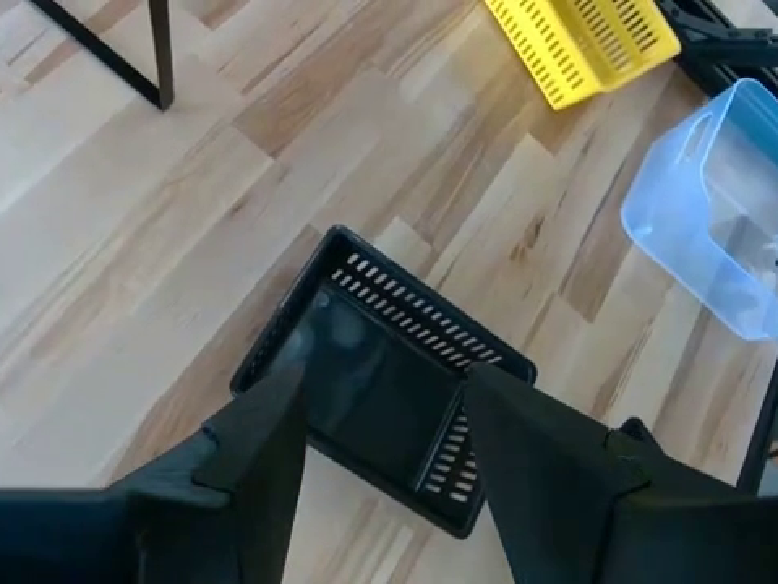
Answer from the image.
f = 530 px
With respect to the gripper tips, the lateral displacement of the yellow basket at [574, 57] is 17 cm to the right.
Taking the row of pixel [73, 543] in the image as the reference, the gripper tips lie above it.
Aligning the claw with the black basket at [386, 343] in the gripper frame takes 1 cm to the right and 9 cm down.
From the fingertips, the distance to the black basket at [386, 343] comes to 24 cm.
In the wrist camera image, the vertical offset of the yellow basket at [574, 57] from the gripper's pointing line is 9 cm up.
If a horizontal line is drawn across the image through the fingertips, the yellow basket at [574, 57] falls above it.
